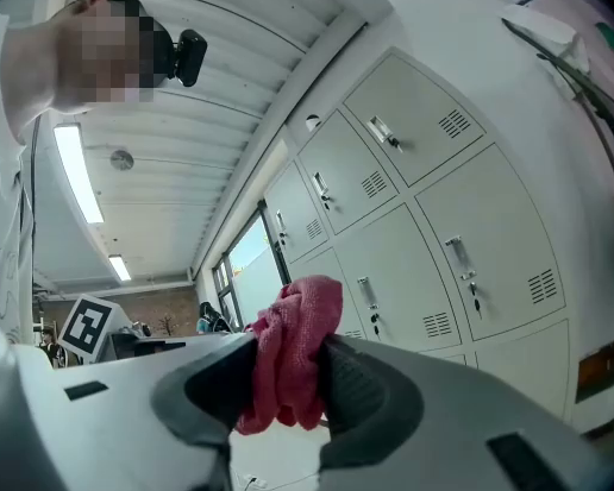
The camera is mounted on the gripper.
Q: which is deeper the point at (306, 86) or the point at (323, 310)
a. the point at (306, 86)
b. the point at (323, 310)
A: a. the point at (306, 86)
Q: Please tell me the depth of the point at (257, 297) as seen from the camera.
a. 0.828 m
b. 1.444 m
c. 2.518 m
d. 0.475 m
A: c. 2.518 m
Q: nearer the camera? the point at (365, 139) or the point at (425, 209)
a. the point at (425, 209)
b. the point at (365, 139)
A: a. the point at (425, 209)
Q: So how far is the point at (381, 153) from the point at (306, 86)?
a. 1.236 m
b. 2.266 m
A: a. 1.236 m
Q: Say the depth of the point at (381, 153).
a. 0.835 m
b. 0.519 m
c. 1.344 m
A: b. 0.519 m
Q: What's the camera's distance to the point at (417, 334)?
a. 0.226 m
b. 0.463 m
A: b. 0.463 m
